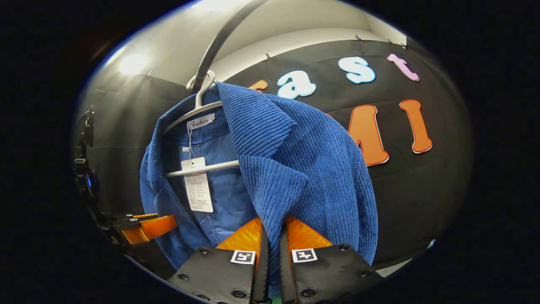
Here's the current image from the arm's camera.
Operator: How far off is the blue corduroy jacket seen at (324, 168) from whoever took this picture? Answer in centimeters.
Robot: 14.0
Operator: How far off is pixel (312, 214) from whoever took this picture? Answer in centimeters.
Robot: 13.5
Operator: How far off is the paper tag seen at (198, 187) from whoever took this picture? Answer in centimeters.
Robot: 19.5
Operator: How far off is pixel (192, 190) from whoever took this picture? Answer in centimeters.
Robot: 19.7
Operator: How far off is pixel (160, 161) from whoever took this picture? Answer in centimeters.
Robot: 17.5
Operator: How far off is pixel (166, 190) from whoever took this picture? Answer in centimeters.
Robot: 17.9
